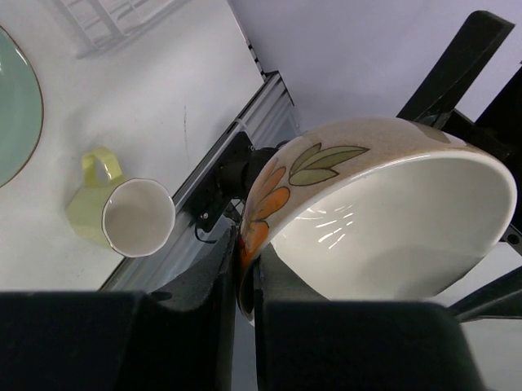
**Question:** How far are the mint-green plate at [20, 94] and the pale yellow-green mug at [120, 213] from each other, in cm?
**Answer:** The mint-green plate at [20, 94] and the pale yellow-green mug at [120, 213] are 16.7 cm apart.

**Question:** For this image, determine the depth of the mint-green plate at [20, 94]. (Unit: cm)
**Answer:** The camera sees the mint-green plate at [20, 94] at a depth of 32.8 cm.

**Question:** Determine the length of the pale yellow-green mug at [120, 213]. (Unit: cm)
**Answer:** In real life, the pale yellow-green mug at [120, 213] is about 11.4 cm long.

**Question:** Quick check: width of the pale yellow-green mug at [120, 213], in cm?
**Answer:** To grasp the pale yellow-green mug at [120, 213], the gripper must open about 7.2 cm.

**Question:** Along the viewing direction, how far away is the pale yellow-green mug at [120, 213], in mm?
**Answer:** The pale yellow-green mug at [120, 213] has a depth from the camera of 408 mm.

